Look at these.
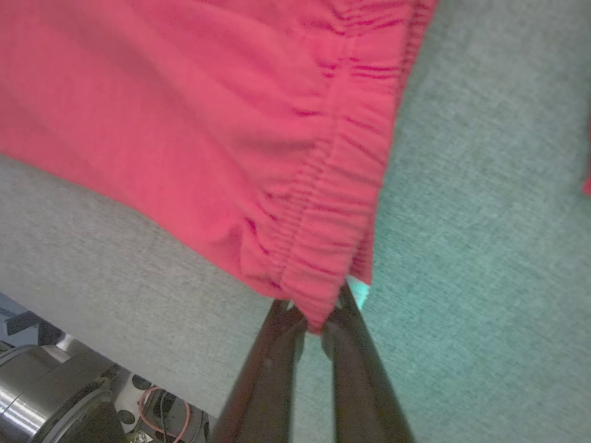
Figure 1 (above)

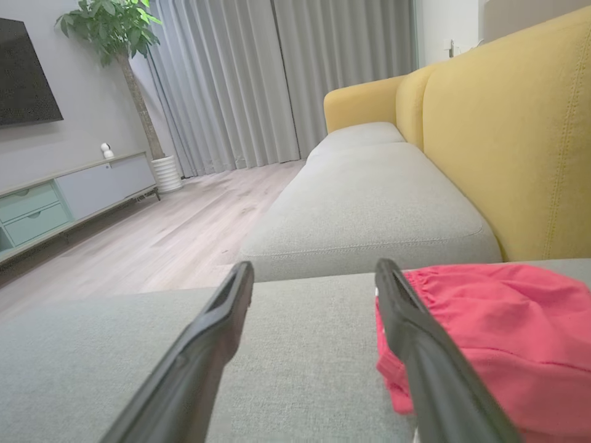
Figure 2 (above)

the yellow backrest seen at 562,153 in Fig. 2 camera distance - 0.424 m
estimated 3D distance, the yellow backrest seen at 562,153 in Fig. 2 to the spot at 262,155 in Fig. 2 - 3.779 m
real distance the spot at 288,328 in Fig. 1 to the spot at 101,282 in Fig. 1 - 0.109 m
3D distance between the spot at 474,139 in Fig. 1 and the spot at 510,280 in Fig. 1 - 0.051 m
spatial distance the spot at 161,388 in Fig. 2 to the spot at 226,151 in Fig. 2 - 4.229 m
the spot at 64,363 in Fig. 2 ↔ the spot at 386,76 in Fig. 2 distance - 3.833 m
